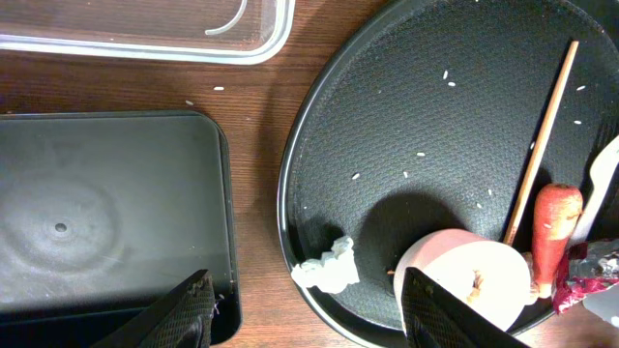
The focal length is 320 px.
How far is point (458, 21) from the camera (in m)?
0.24
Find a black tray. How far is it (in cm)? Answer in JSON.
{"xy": [383, 112], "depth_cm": 25.0}
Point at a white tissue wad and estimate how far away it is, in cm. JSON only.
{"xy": [327, 274], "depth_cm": 25.8}
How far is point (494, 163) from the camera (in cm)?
28.2
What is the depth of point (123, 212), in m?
0.24
